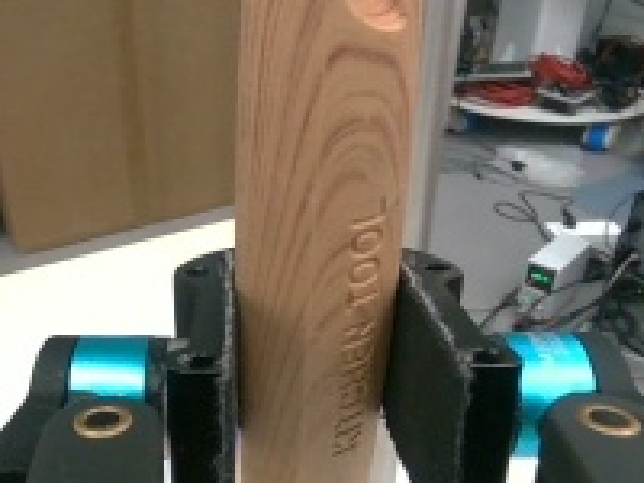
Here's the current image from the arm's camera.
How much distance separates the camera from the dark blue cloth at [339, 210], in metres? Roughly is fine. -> No dark blue cloth visible
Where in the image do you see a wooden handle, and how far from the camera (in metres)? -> [330, 220], 0.1 m
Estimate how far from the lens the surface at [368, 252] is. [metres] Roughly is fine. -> 0.1
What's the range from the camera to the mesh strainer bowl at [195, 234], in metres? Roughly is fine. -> Not in view
